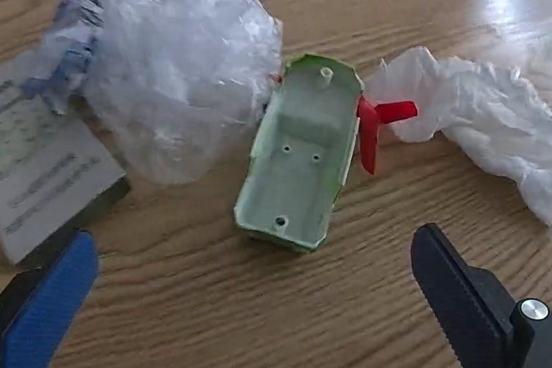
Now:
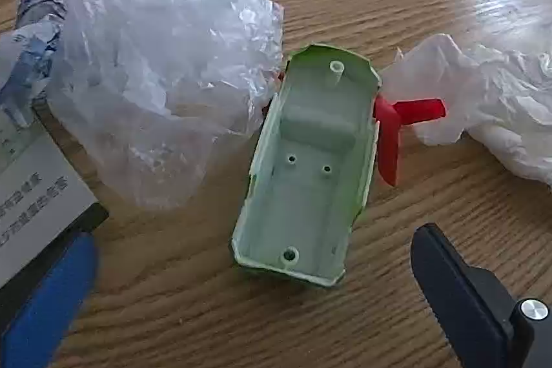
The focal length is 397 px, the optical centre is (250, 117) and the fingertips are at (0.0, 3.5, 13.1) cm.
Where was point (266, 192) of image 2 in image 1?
[265, 172]
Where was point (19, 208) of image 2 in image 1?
[55, 181]
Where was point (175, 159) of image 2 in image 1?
[190, 142]
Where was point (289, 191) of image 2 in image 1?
[284, 173]
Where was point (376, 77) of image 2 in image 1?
[359, 83]
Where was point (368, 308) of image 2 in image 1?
[349, 274]
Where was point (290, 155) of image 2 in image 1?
[285, 146]
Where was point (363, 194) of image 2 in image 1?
[343, 176]
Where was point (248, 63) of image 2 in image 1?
[253, 66]
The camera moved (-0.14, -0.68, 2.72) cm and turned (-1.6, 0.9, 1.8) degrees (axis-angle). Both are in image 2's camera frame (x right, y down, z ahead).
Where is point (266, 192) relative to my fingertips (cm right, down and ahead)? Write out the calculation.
In image 1: (265, 172)
Lens distortion: small
Without the rotation = (265, 172) rotated by (1.6, -0.9, -1.8) degrees = (260, 160)
Parallax in y = 160 − 192 = -32 px
Pixels from centre = 160 − 117 = 43 px
Depth = (focal length × move down − pixels from centre × move ahead) ÷ parallax = (397 × (-0.68) − 43 × 2.72) ÷ (-32) = (-269.96 − 116.96) ÷ (-32) = -386.92 ÷ (-32) = 12.1 cm
Right of the camera = (x − centre x) × depth ÷ focal length = (266 − 250) × 12.1 ÷ 397 = 0.5 cm
Down from the camera = (y − centre y) × depth ÷ focal length = (192 − 117) × 12.1 ÷ 397 = 2.3 cm
From the fingertips = (right, down, depth) − fingertips = (0.5, 2.3, 12.1) − (0.0, 3.5, 13.1) = (0.5, -1.2, -1.0) cm
Between the fingers? maybe
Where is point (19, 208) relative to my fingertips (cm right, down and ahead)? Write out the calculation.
In image 1: (55, 181)
Lens distortion: too large to triangulate
Estimated depth ≈ 11.1 cm
Right of the camera ≈ -7.5 cm
Down from the camera ≈ 3.0 cm
From the fingertips = (right, down, depth) − fingertips = (-7.5, 3.0, 11.1) − (0.0, 3.5, 13.1) = (-7.5, -0.5, -2.0) cm
Between the fingers? no
